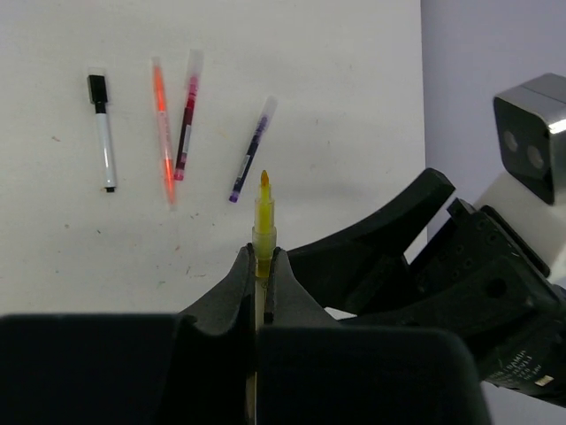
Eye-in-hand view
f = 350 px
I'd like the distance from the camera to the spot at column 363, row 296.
The spot at column 363, row 296 appears at a camera distance of 20.7 cm.
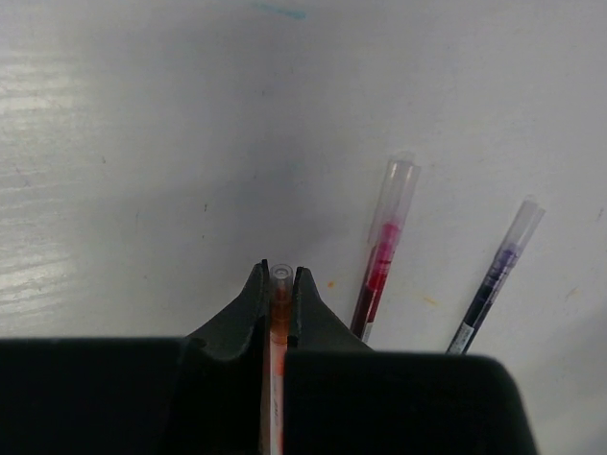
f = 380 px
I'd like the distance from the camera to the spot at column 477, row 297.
The spot at column 477, row 297 appears at a camera distance of 23.4 cm.
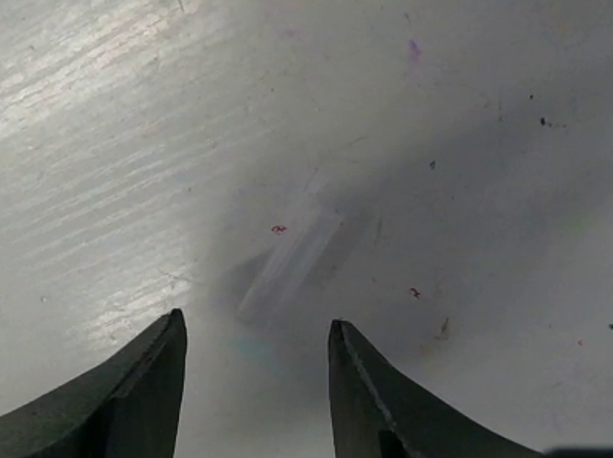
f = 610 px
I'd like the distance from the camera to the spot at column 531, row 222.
The spot at column 531, row 222 appears at a camera distance of 16.6 cm.
